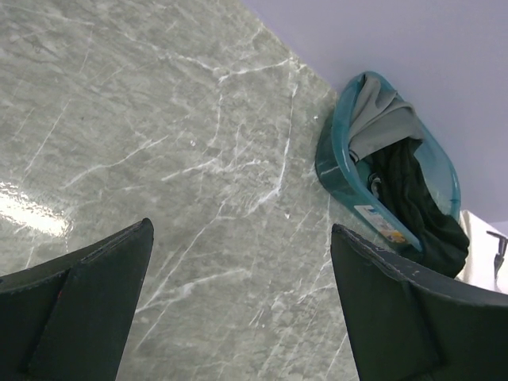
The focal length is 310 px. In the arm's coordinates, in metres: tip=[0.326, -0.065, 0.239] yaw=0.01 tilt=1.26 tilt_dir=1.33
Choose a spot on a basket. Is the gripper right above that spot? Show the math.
Basket: pixel (341, 166)
Spot straight below the gripper: (117, 257)
Error right in the image ≈ 0.266 m
Error up in the image ≈ 0.141 m
Image right, in the arm's axes = (cos(yaw), sin(yaw)) = (cos(0.01), sin(0.01)) = (1.000, 0.010)
Image up, in the arm's axes = (-sin(yaw), cos(yaw)) = (-0.010, 1.000)
Move = error right × image right + error up × image up = 0.266 × (1.000, 0.010) + 0.141 × (-0.010, 1.000) = (0.265, 0.144) m
Goal = tip + move = (0.326, -0.065) + (0.265, 0.144) = (0.591, 0.079) m
Length of the move = √(0.265² + 0.144²) = 0.302 m
Lined up (within 0.02 m)? 0.302 ≥ 0.02, so no
